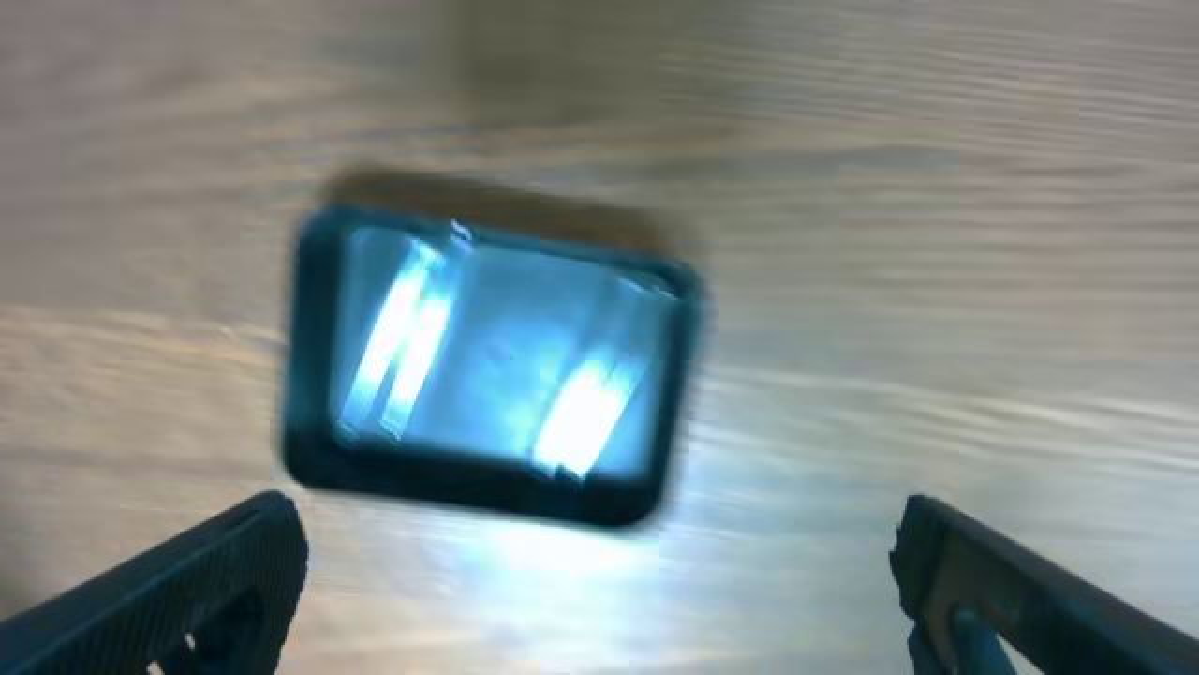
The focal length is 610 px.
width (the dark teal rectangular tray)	19.4 cm
